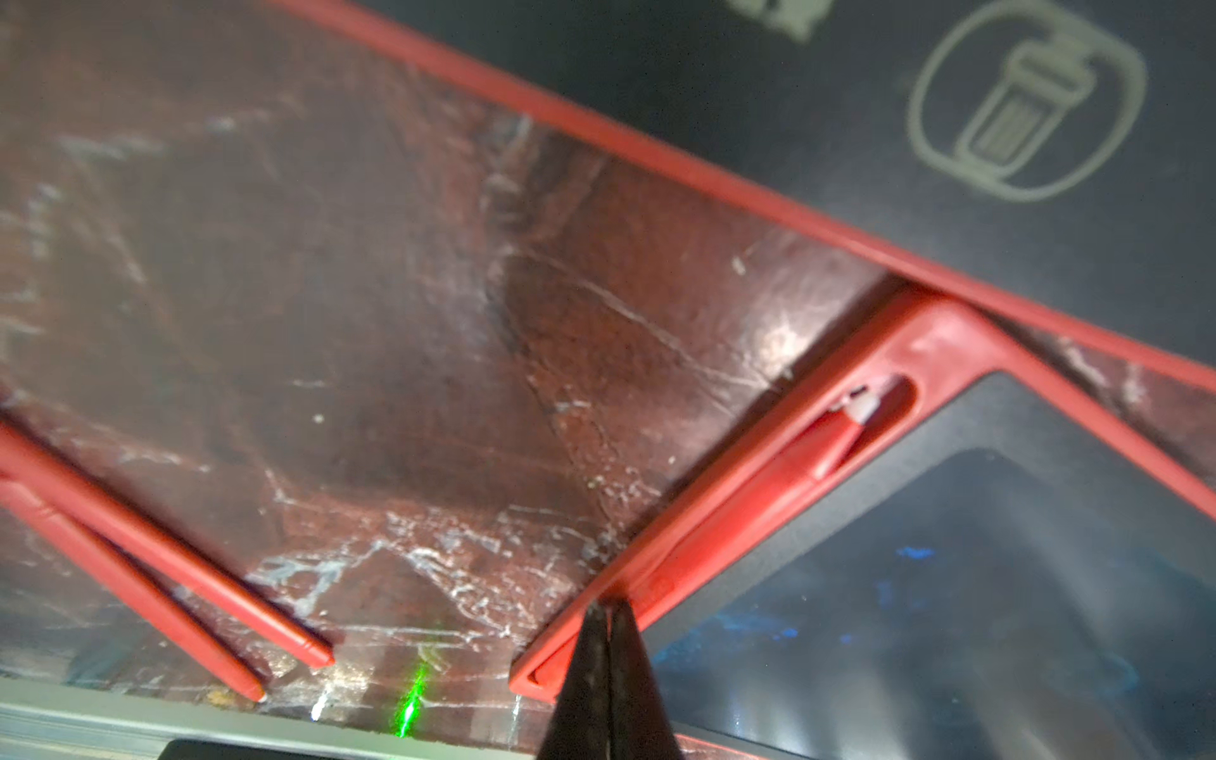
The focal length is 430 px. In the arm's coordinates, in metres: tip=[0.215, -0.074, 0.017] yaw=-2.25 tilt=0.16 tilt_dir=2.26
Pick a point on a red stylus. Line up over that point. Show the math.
Red stylus: at (830, 447)
Going straight down, the gripper lands at: (608, 594)
Error right in the image ≈ 0.034 m
Error up in the image ≈ 0.050 m
Image right, in the arm's axes = (cos(yaw), sin(yaw)) = (cos(-2.25), sin(-2.25)) = (-0.628, -0.778)
Image up, in the arm's axes = (-sin(yaw), cos(yaw)) = (0.778, -0.628)
Move = error right × image right + error up × image up = 0.034 × (-0.628, -0.778) + 0.050 × (0.778, -0.628) = (0.018, -0.058) m
Target = tip + move = (0.215, -0.074) + (0.018, -0.058) = (0.233, -0.132) m
Distance to move = √(0.018² + (-0.058)²) = 0.061 m
Already lined up (within 0.02 m)? 0.061 ≥ 0.02, so no
